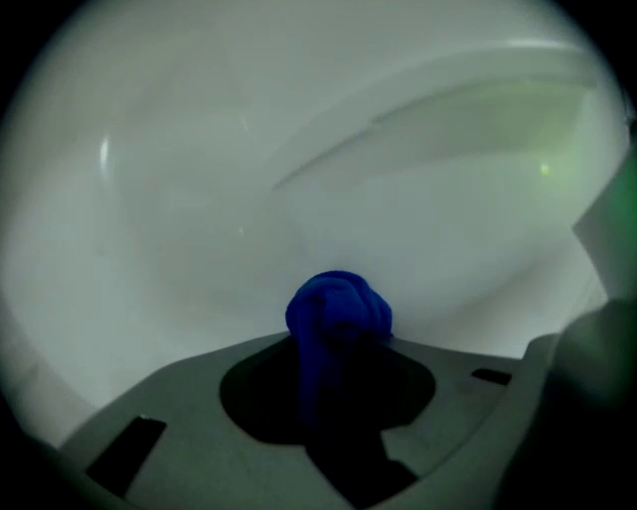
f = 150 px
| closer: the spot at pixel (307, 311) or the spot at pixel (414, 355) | the spot at pixel (414, 355) |
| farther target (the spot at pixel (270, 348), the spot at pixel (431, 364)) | the spot at pixel (270, 348) |
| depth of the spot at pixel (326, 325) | 9cm |
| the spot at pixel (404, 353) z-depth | 6cm |
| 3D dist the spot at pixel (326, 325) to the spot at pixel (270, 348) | 3cm |
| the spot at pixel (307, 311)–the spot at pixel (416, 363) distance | 6cm |
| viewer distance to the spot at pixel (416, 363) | 5cm |
